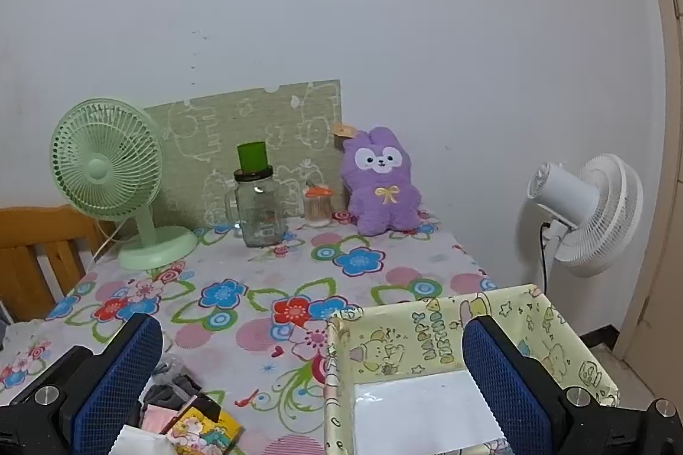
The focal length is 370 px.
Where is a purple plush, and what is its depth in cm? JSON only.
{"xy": [374, 168], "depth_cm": 66.8}
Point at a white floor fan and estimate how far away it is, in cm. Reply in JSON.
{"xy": [595, 205], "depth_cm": 60.7}
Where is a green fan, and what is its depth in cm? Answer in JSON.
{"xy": [106, 154], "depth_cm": 50.9}
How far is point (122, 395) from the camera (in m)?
0.076
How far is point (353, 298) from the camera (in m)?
0.483
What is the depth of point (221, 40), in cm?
66.8
